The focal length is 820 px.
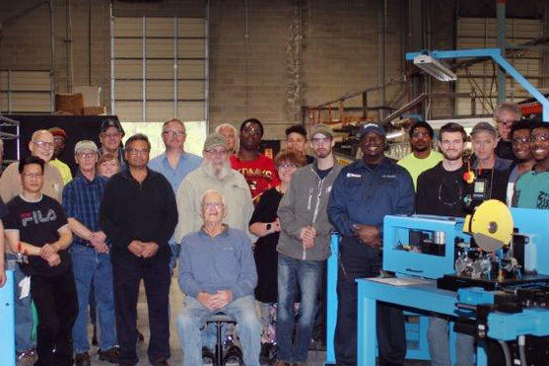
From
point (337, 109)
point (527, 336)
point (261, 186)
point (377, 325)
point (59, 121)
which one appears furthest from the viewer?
point (337, 109)

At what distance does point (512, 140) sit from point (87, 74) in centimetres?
1473

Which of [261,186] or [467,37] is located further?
[467,37]

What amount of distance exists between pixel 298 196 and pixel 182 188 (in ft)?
2.79

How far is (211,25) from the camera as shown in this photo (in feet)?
60.9

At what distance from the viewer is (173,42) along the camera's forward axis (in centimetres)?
1849

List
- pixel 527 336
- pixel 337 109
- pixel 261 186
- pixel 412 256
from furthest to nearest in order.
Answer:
pixel 337 109 → pixel 261 186 → pixel 412 256 → pixel 527 336

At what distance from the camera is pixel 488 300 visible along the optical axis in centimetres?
304

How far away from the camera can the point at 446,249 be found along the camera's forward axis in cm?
364

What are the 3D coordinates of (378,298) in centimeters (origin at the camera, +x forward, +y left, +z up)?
(392, -50, -55)

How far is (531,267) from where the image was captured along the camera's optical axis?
10.8ft

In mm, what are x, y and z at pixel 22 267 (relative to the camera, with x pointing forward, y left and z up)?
(5625, 1720, -579)

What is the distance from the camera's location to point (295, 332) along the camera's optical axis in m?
6.04

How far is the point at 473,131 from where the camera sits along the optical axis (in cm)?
502

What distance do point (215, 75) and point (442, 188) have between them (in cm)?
1373

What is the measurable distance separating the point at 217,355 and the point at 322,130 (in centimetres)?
168

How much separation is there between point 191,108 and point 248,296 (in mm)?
13463

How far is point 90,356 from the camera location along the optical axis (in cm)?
607

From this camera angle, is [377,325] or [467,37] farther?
[467,37]

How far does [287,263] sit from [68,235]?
1481 mm

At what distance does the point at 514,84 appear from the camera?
19456 millimetres

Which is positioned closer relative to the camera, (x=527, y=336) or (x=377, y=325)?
(x=527, y=336)

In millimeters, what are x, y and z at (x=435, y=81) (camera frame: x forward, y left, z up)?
(19473, -3799, 2398)
